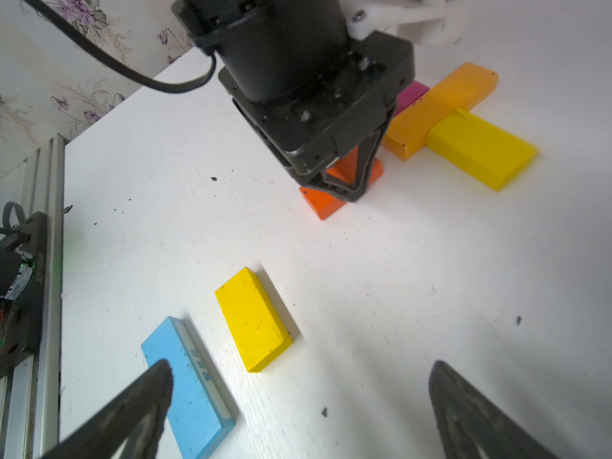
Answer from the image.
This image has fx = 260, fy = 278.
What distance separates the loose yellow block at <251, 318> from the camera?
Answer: 171 millimetres
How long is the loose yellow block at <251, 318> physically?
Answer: 60 millimetres
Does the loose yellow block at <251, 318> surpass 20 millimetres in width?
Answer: yes
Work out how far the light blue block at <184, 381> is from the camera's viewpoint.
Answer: 168 millimetres
